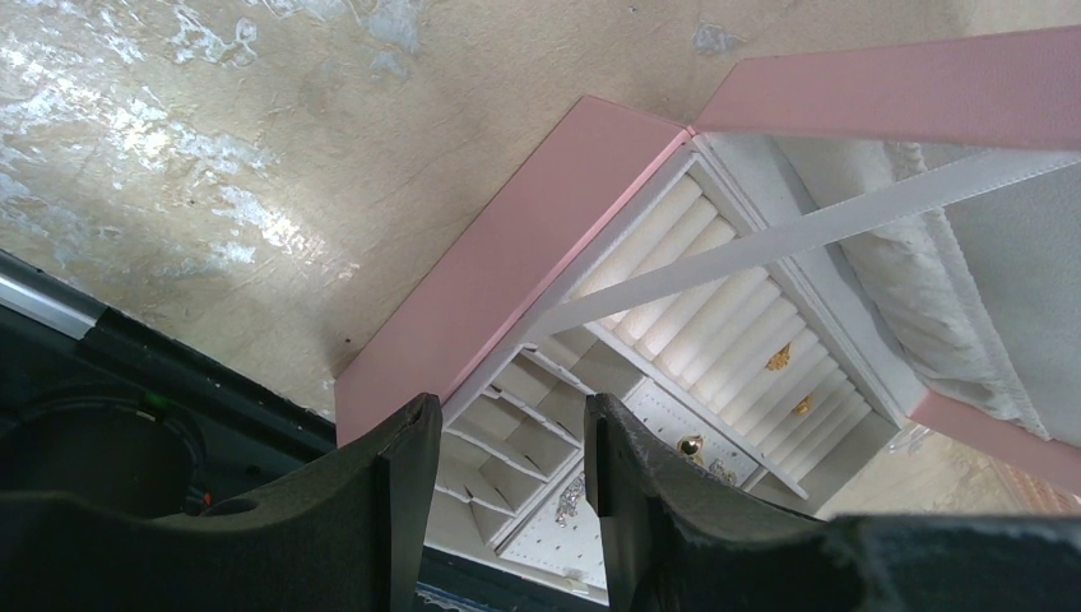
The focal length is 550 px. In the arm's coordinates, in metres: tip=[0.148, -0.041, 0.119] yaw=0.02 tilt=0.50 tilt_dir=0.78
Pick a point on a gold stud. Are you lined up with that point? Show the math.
Gold stud: at (778, 360)
Where the gripper would land: (475, 325)
Gap right in the image ≈ 0.137 m
Gap up in the image ≈ -0.045 m
Image right, in the arm's axes = (cos(yaw), sin(yaw)) = (cos(0.02), sin(0.02)) = (1.000, 0.020)
Image up, in the arm's axes = (-sin(yaw), cos(yaw)) = (-0.020, 1.000)
Move = gap right · image right + gap up · image up = 0.137 · (1.000, 0.020) + (-0.045) · (-0.020, 1.000) = (0.138, -0.042) m
Goal = tip + move = (0.148, -0.041) + (0.138, -0.042) = (0.286, -0.083) m
Distance to move = √(0.138² + (-0.042)²) = 0.144 m
Lined up (within 0.02 m)? 0.144 ≥ 0.02, so no
